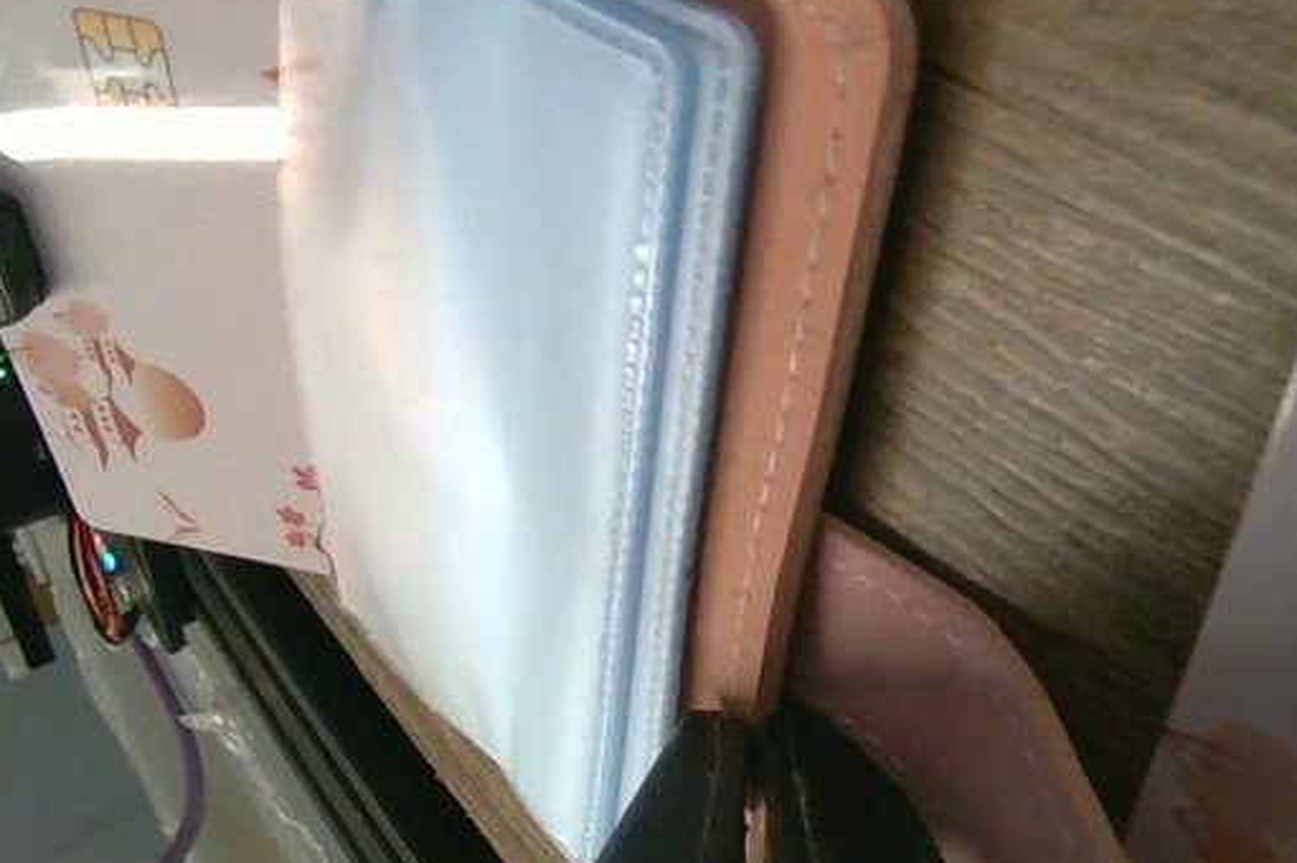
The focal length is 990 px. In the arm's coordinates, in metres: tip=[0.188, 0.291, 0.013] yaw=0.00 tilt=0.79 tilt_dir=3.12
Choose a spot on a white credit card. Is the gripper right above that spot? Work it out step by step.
White credit card: at (102, 79)
Going straight down, the gripper lands at: (781, 749)
Gap right in the image ≈ -0.072 m
Gap up in the image ≈ 0.060 m
Image right, in the arm's axes = (cos(yaw), sin(yaw)) = (cos(0.00), sin(0.00)) = (1.000, 0.000)
Image up, in the arm's axes = (-sin(yaw), cos(yaw)) = (0.000, 1.000)
Move = gap right × image right + gap up × image up = -0.072 × (1.000, 0.000) + 0.060 × (0.000, 1.000) = (-0.072, 0.060) m
Target = tip + move = (0.188, 0.291) + (-0.072, 0.060) = (0.116, 0.351) m
Distance to move = √((-0.072)² + 0.060²) = 0.094 m
Lined up (within 0.02 m)? 0.094 ≥ 0.02, so no
